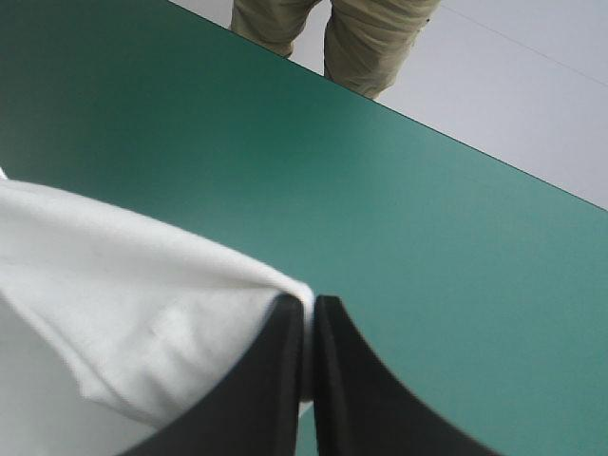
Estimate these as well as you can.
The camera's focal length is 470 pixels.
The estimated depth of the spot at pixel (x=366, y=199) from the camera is 54.3 centimeters.
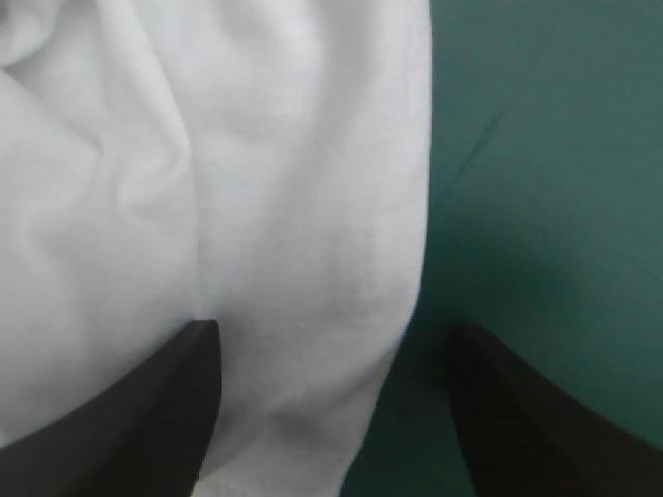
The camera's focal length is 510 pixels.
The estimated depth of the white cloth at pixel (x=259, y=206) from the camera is 11.9 centimeters.
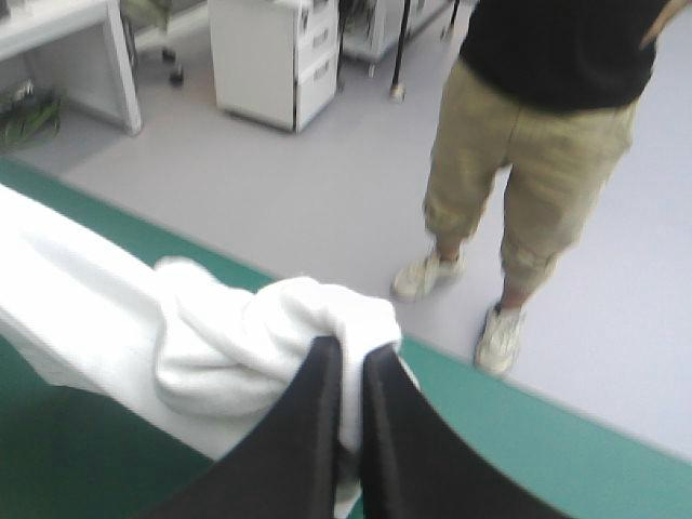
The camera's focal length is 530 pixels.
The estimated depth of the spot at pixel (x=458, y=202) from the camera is 126.5 centimeters.
